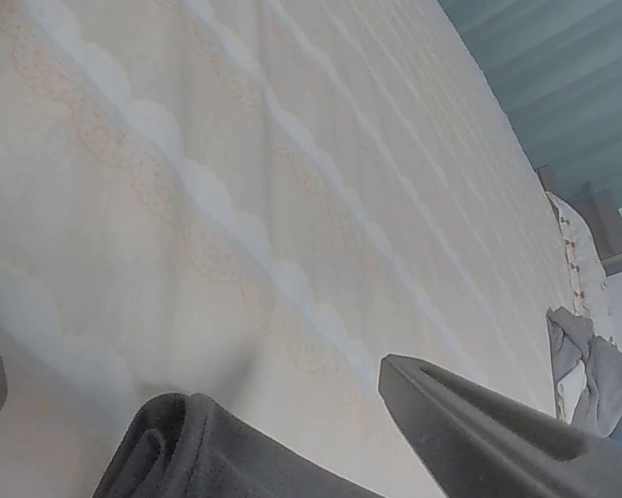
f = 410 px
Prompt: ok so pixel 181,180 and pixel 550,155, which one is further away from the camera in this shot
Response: pixel 550,155

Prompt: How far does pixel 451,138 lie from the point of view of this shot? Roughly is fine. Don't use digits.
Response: four hundred eighty-one millimetres

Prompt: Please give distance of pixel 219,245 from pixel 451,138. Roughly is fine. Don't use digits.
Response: four hundred ten millimetres

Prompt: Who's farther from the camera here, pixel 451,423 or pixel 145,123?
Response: pixel 145,123

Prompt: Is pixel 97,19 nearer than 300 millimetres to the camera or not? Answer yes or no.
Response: yes

